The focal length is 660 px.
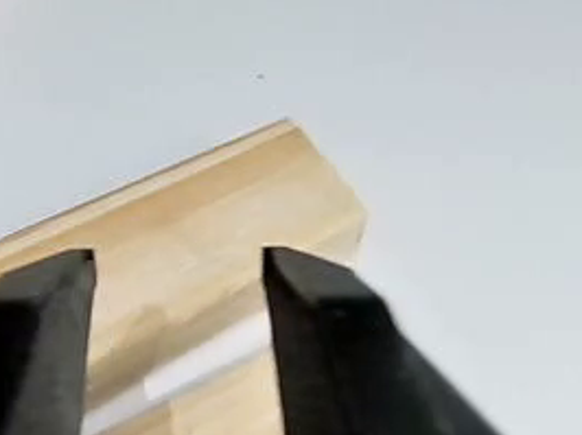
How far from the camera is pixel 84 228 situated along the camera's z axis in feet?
0.453

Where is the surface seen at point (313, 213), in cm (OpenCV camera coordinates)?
(0.5, -0.1, 15.7)

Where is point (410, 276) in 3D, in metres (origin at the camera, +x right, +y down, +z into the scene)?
(0.030, 0.015, 0.174)

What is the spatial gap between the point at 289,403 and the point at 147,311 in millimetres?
48

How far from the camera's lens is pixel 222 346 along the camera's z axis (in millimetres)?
148

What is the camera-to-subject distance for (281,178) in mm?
160

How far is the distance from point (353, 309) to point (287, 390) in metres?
0.019

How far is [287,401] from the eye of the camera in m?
0.093

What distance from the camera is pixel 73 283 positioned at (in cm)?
8.8

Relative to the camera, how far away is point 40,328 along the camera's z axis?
0.073 m

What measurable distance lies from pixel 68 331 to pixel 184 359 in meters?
0.062

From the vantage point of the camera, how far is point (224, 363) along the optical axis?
14.6 cm

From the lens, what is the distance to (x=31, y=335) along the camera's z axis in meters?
0.071

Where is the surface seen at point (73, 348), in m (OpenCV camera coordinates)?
(-0.029, 0.018, 0.086)

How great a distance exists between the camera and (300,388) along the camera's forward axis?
0.280 ft
